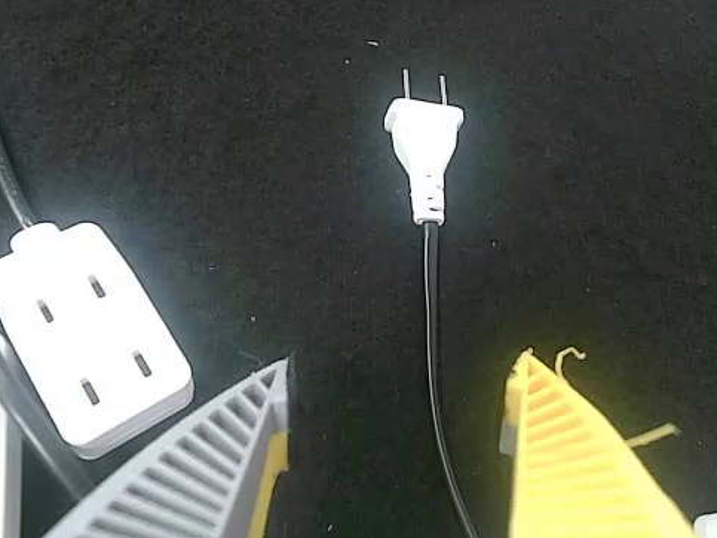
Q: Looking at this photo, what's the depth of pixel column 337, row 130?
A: Pixel column 337, row 130 sits about 22.0 cm away.
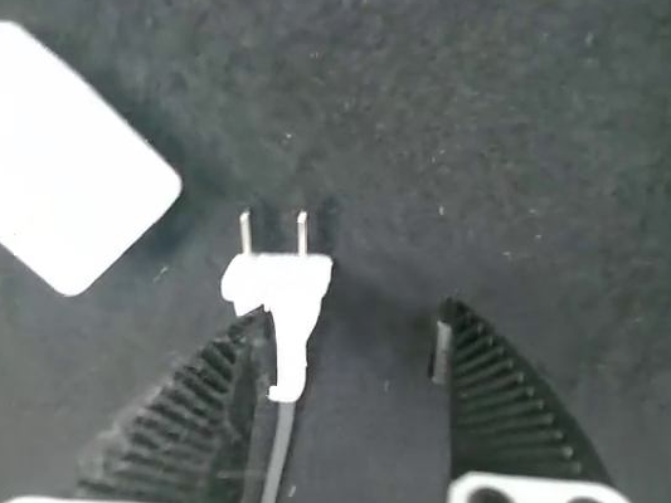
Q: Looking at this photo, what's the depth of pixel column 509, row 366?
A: Pixel column 509, row 366 sits about 10.9 cm away.
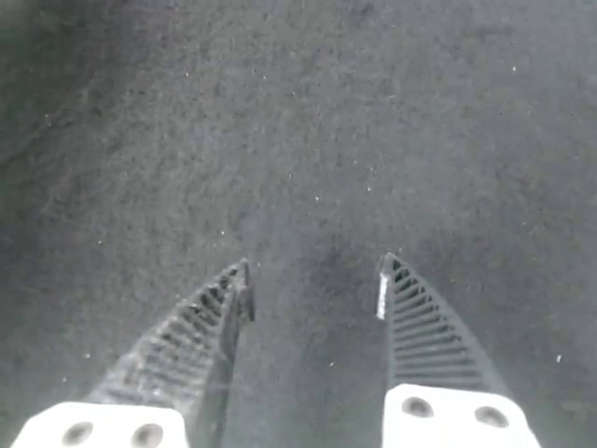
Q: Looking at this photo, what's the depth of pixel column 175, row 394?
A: Pixel column 175, row 394 sits about 8.3 cm away.
